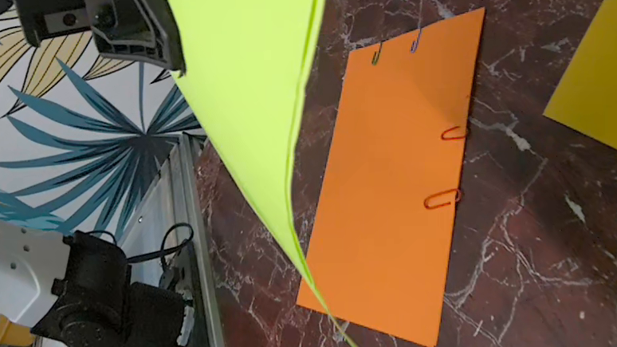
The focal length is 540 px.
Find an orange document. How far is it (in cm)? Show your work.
Pixel: (379, 252)
Endpoints: (368, 326), (413, 31)
Size in pixels = sqrt((413 - 368)**2 + (326 - 31)**2) = 298 px
Actual size ~ 20.8 cm
Distance from the camera = focal length * actual size / size in pixels = 540 * 20.8 / 298 = 37.7 cm
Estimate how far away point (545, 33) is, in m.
0.326
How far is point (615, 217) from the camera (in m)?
0.254
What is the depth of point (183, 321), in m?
0.549
